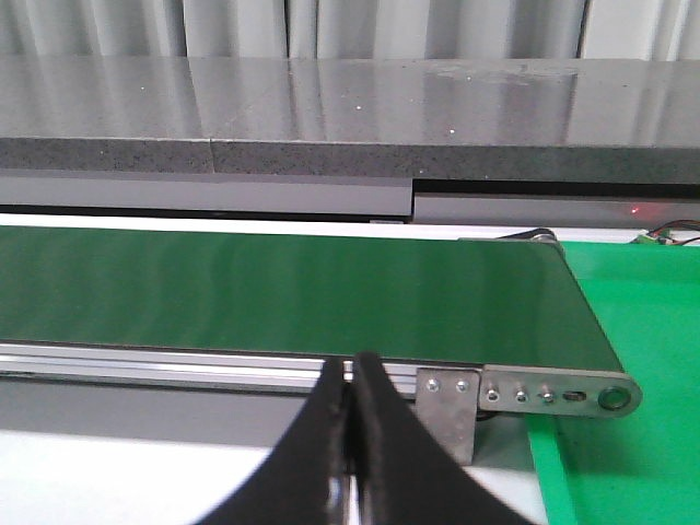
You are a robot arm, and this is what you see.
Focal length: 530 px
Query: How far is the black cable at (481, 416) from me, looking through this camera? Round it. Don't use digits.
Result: Twelve inches
